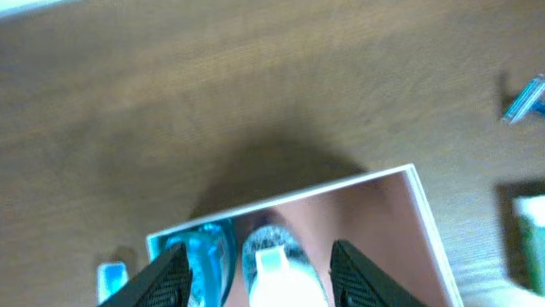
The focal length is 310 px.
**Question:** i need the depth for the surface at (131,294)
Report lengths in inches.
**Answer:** Roughly 2.5 in.

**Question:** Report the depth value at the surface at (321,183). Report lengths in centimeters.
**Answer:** Roughly 30.5 cm.

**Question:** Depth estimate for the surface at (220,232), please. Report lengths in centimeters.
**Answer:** Roughly 23.5 cm.

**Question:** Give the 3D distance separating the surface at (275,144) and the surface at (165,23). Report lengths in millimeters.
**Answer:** Roughly 179 mm.

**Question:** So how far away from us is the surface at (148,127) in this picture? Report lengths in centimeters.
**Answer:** Roughly 31.6 cm.

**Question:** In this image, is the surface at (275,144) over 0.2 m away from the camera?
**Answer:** Yes.

